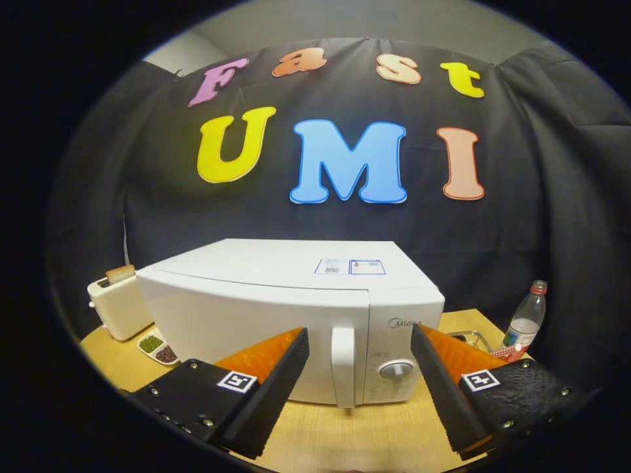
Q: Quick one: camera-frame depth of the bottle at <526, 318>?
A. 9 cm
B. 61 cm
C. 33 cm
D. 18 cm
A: D
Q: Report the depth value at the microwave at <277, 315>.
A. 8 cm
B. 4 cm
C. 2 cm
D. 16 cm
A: D
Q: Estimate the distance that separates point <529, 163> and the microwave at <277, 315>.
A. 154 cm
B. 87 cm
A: B
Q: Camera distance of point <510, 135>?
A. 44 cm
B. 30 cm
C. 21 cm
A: A
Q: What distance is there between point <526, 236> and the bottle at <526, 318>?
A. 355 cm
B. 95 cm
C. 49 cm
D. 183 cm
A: C
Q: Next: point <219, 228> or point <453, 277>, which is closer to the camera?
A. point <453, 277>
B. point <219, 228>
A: A
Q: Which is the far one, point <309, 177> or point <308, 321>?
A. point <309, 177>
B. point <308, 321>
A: A
